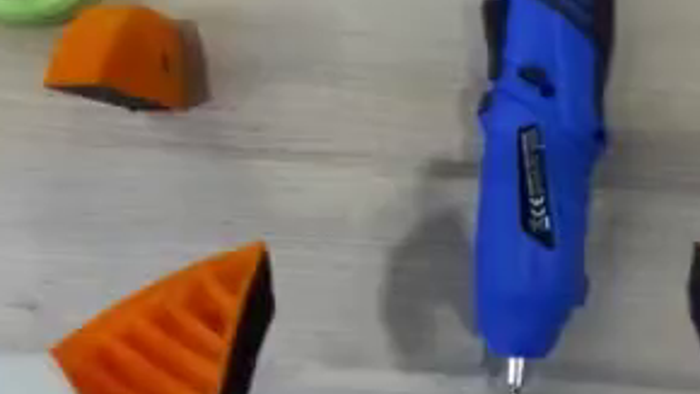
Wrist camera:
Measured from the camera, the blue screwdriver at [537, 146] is 34.8 cm away.
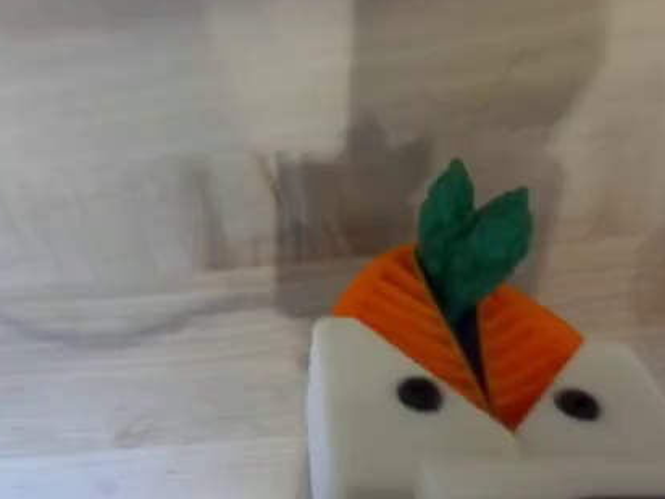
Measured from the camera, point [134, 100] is 19.7 cm away.
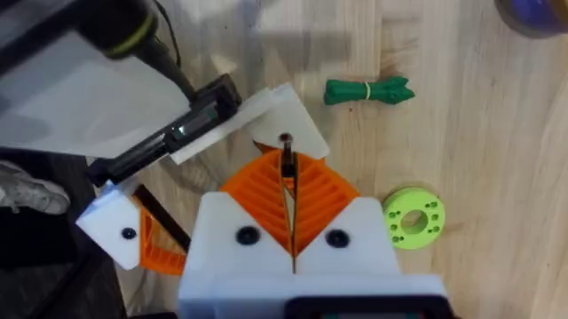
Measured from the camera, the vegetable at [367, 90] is 36.8 cm away.
